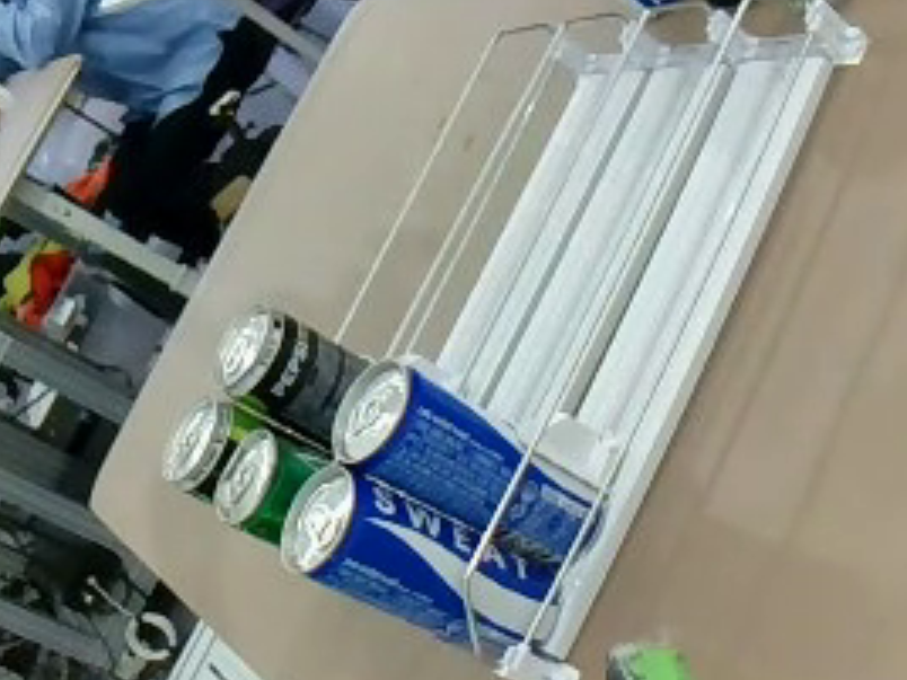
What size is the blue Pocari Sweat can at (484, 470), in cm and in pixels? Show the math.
Real span ≈ 12.9 cm
Edges: (347, 400), (582, 520)
Span in pixels = √((582 − 347)² + (520 − 400)²) = 264 px
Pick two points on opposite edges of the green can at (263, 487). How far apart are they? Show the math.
Real span ≈ 5.0 cm
Edges: (241, 529), (290, 440)
Span in pixels = √((290 − 241)² + (529 − 440)²) = 102 px
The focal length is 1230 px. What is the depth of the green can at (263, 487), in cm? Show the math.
Depth = focal length × real span / span in pixels = 1230 × 5.0 / 102 = 60.3 cm
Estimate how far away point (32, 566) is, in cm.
300.9
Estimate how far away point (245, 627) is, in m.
0.84
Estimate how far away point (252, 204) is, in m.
1.20
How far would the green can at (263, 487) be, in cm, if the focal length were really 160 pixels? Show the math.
Depth = focal length × real span / span in pixels = 160 × 5.0 / 102 = 7.8 cm
